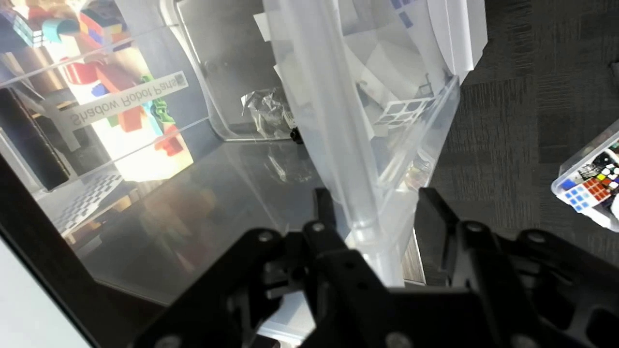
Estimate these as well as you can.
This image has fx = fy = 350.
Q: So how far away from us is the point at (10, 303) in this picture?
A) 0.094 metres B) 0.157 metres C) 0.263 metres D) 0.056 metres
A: B
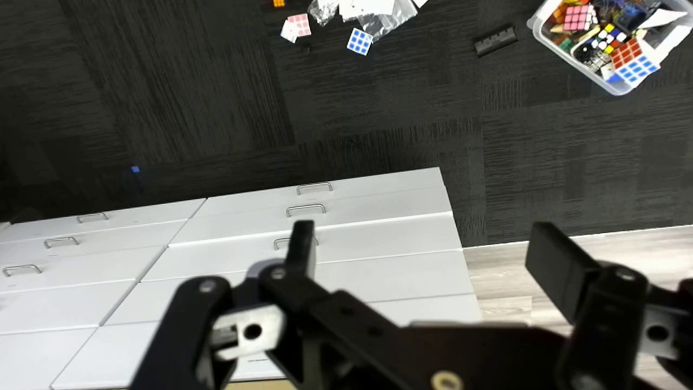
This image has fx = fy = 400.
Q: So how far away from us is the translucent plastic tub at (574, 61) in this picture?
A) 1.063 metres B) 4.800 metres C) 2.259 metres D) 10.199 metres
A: A
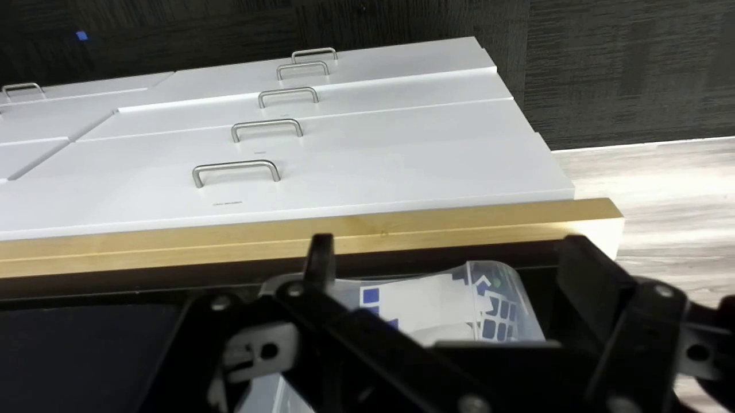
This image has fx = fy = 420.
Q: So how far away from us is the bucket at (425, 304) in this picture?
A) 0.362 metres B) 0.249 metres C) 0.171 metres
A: A
